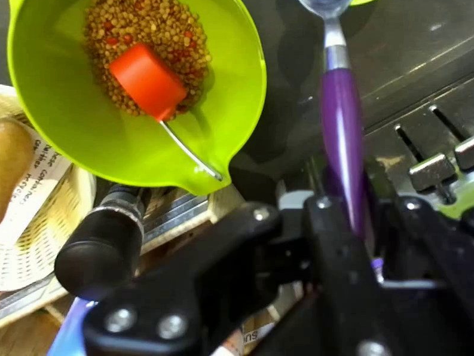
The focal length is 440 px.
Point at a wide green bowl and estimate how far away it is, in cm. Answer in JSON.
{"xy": [59, 110], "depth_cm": 35.5}
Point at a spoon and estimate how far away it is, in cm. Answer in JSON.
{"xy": [342, 110], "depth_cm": 16.7}
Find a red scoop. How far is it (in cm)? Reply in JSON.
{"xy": [146, 78], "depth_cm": 34.4}
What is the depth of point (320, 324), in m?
0.085
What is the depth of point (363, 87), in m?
0.418
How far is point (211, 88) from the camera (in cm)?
39.9
